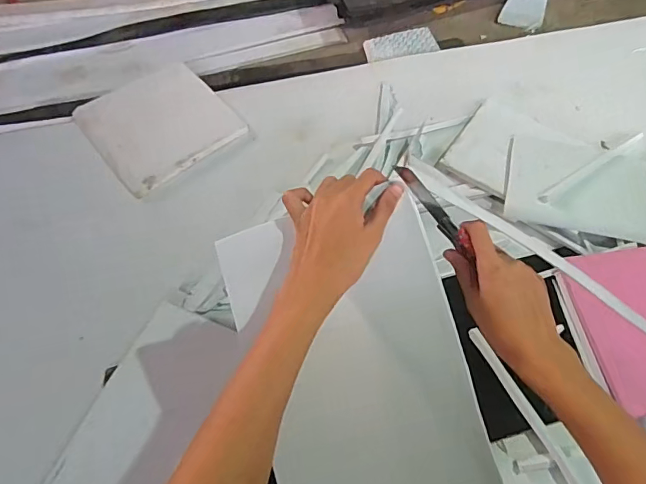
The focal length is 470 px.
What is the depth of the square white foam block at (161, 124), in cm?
89.1
